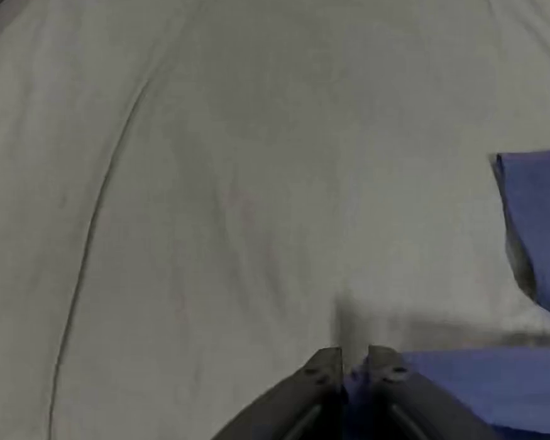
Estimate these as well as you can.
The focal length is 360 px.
point [323, 131] farther than point [139, 414] by: 2.1 inches.
range to point [158, 401]: 6.3 inches.
point [376, 262] observed depth: 6.7 inches.
point [53, 233] range from camera: 8.5 inches.
